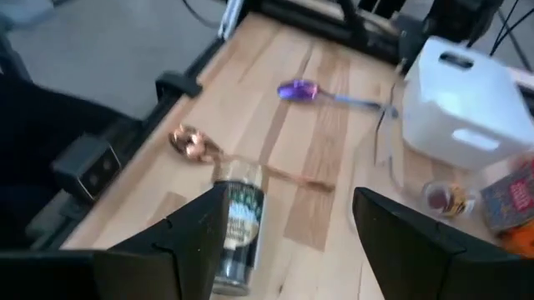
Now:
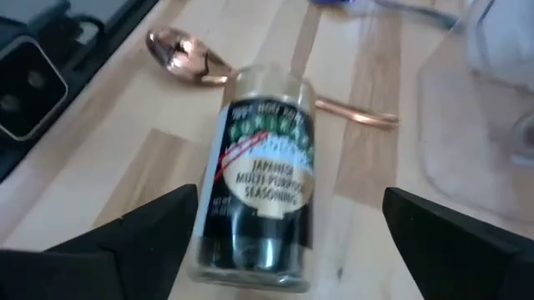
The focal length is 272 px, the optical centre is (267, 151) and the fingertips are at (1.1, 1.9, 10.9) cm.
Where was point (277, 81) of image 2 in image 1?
[241, 170]
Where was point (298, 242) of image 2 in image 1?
[244, 263]
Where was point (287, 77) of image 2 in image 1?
[248, 167]
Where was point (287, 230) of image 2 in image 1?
[238, 256]
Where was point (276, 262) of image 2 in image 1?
[232, 272]
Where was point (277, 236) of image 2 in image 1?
[234, 259]
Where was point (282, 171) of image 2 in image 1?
[237, 223]
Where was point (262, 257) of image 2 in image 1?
[224, 269]
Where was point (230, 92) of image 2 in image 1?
[217, 172]
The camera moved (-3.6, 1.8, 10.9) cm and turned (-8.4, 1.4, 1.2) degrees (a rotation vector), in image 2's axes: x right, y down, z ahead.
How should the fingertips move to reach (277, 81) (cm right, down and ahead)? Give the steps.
Match in image 1: (241, 170)
Lens distortion: small
With the camera's turn undone = (241, 170) rotated by (8.4, -1.4, -1.2) degrees = (234, 131)
Disparity in y = 131 - 81 = 50 px
Pixels from centre = 131 - 151 = -20 px
Depth = (focal length × move down - pixels from centre × move ahead) / disparity = (272 × 1.8 - (-20) × 10.9) / 50 = (489.6 - (-218)) / 50 = 707.6 / 50 = 14.2 cm
Right of the camera = (x - centre x) × depth / focal length = (277 - 267) × 14.2 / 272 = 0.5 cm
Down from the camera = (y - centre y) × depth / focal length = (81 - 151) × 14.2 / 272 = -3.7 cm
From the fingertips = (right, down, depth) - fingertips = (0.5, -3.7, 14.2) - (1.1, 1.9, 10.9) = (-0.6, -5.6, 3.3) cm
Between the fingers? no
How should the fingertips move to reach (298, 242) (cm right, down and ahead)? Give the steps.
Match in image 1: (244, 263)
Lens distortion: small
With the camera's turn undone = (244, 263) rotated by (8.4, -1.4, -1.2) degrees = (240, 219)
Disparity in x = 240 - 298 = -58 px
Pixels from centre = 240 - 267 = -27 px
Depth = (focal length × move right - pixels from centre × move ahead) / disparity = (272 × (-3.6) - (-27) × 10.9) / (-58) = (-979.2 - (-294.3)) / (-58) = -684.9 / (-58) = 11.8 cm
Right of the camera = (x - centre x) × depth / focal length = (298 - 267) × 11.8 / 272 = 1.3 cm
Down from the camera = (y - centre y) × depth / focal length = (242 - 151) × 11.8 / 272 = 3.9 cm
From the fingertips = (right, down, depth) - fingertips = (1.3, 3.9, 11.8) - (1.1, 1.9, 10.9) = (0.2, 2.0, 0.9) cm
Between the fingers? no
